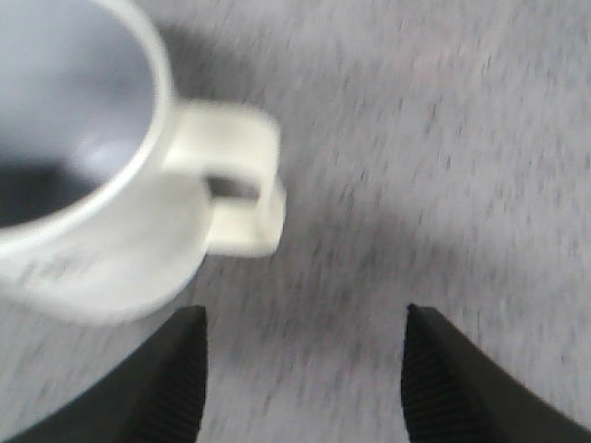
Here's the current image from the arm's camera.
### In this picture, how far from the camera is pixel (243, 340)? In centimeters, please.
21.5 cm

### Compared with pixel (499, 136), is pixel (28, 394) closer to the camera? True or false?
true

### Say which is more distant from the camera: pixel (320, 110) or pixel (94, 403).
pixel (320, 110)

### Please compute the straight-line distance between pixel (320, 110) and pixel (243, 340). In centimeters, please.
10.6 cm

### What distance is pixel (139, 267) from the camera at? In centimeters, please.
17.3 cm

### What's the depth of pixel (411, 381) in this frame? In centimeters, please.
11.0 cm

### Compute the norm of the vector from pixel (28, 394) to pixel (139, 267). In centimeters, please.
7.8 cm

